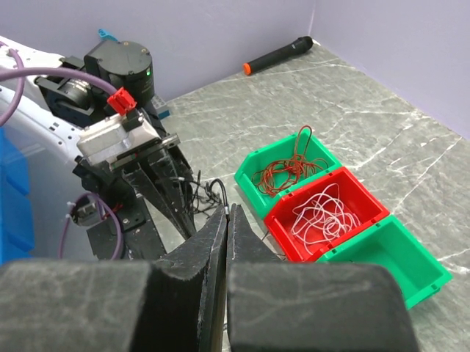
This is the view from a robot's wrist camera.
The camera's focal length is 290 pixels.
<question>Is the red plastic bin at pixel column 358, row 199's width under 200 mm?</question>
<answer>Yes</answer>
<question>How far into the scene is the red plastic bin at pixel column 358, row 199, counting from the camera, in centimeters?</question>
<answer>About 53.2 cm.</answer>
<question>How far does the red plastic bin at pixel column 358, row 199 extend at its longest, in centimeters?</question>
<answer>I'd put the red plastic bin at pixel column 358, row 199 at 18.2 cm.</answer>
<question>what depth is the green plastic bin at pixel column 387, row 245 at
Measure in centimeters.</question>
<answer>Roughly 50.4 cm from the viewpoint.</answer>
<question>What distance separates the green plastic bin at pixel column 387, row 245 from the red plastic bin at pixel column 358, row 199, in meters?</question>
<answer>About 0.092 m.</answer>
